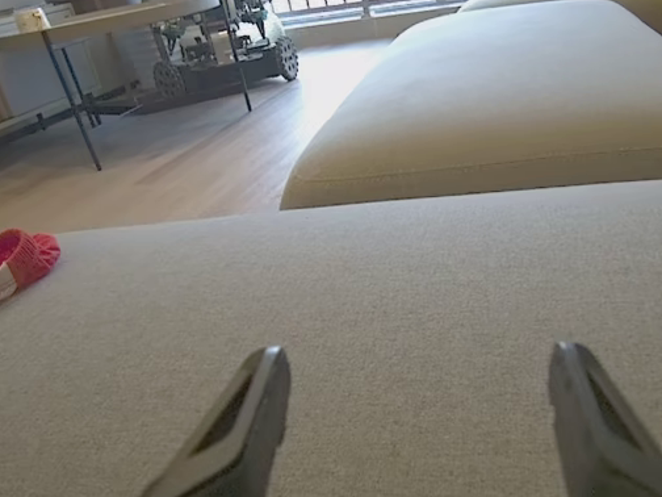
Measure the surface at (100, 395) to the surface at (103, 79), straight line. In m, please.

3.24

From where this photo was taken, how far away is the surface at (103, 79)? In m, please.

3.31

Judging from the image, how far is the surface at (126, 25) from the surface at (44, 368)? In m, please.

2.21

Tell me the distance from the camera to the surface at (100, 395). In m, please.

0.35

